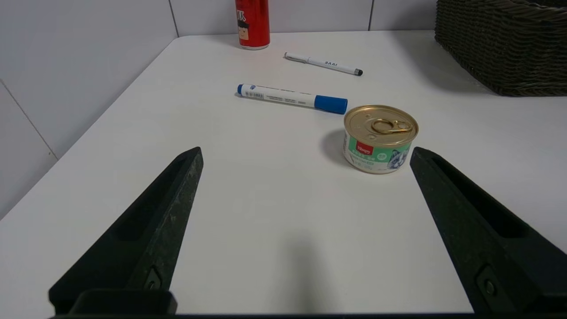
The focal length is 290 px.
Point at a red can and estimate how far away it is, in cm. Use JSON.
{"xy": [253, 18], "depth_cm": 48.2}
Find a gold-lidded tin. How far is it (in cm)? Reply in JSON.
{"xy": [381, 127], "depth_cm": 25.6}
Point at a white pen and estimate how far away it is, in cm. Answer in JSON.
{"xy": [329, 64], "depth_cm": 43.4}
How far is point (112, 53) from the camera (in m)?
0.395
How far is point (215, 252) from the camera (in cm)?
20.9
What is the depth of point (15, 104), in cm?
26.0
